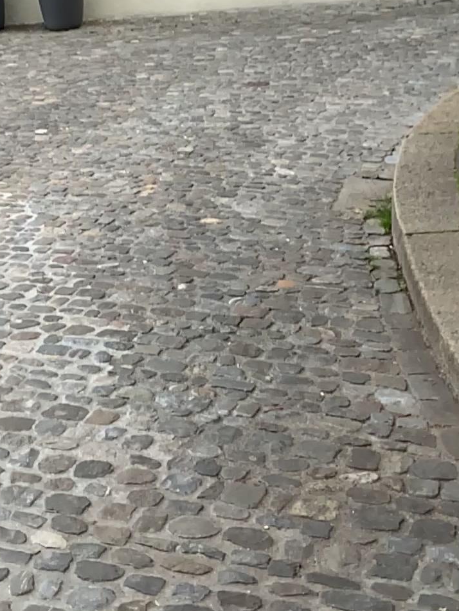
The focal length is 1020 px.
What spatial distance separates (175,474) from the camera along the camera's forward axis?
2.77 m

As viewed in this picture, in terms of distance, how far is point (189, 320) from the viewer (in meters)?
3.72

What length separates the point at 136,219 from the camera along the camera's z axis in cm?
484

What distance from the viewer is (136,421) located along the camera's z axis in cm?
305

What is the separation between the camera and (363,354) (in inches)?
133

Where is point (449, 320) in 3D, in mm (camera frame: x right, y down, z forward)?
(707, 47, 3354)

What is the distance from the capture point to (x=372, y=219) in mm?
4743

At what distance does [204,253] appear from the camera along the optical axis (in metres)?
4.38

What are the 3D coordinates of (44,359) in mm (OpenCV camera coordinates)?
(-629, 184, 3480)

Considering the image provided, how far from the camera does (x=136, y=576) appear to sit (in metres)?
2.37

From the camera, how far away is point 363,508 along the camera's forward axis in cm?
257
